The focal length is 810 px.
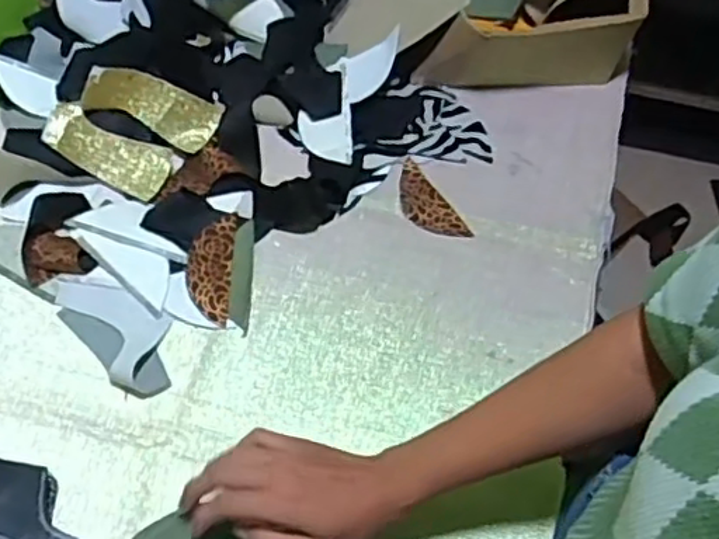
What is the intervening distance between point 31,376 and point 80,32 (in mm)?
368

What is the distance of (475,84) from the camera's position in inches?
33.06

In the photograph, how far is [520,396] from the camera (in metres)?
0.52

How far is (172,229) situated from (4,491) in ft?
0.85

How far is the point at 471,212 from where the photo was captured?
78.0cm

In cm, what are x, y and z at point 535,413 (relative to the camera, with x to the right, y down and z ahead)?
(10.8, 8.9, 50.3)

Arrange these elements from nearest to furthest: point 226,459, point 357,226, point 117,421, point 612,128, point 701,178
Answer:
1. point 226,459
2. point 117,421
3. point 357,226
4. point 612,128
5. point 701,178

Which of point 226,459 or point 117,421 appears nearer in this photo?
point 226,459

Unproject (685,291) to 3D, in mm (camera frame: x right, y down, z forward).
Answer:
(166, 11, 418)

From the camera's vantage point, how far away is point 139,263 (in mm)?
726

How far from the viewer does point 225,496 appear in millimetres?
547

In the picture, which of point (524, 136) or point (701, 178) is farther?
point (701, 178)

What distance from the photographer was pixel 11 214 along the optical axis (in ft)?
2.43

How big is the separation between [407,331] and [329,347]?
7.2 centimetres

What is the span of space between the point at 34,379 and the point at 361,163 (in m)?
0.35

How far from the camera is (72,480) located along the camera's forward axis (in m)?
0.64

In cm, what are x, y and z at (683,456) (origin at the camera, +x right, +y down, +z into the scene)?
(12.1, 7.0, 30.6)

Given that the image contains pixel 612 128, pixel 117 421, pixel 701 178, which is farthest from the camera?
pixel 701 178

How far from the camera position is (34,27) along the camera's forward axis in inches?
32.16

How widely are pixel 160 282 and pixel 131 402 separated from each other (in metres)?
0.11

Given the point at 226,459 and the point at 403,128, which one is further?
the point at 403,128

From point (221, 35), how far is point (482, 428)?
507 mm

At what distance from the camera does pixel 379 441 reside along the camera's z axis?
2.239ft
